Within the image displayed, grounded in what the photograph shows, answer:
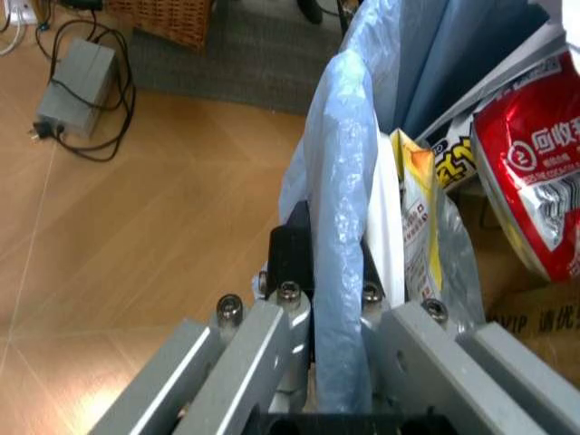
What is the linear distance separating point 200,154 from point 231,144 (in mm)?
105

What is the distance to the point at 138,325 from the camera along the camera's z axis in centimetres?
73.9

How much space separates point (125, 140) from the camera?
896mm

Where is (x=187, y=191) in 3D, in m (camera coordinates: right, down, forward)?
(-0.301, -0.063, 0.890)

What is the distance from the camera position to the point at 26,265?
71.7 centimetres

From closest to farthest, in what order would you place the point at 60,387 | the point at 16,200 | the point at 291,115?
the point at 60,387
the point at 16,200
the point at 291,115

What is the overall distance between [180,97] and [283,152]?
37.6cm

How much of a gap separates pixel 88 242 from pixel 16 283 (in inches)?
6.20

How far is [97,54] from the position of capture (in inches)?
36.16

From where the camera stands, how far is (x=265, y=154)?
3.291 feet

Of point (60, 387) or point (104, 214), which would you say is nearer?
point (60, 387)

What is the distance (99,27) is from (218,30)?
1.364 ft

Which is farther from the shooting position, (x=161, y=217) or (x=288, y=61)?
(x=288, y=61)

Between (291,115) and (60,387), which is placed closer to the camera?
(60,387)

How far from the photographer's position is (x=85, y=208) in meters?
0.798

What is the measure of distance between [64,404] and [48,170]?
47.0cm

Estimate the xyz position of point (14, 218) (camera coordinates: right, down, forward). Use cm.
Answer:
(-69.3, -0.2, 74.5)

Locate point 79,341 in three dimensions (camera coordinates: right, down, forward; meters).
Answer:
(-0.491, 0.216, 0.693)

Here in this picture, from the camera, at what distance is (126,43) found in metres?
1.006

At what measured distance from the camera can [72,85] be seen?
0.863 m

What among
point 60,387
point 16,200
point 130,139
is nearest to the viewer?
point 60,387

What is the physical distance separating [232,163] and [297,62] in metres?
0.361

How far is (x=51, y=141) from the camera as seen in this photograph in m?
0.837
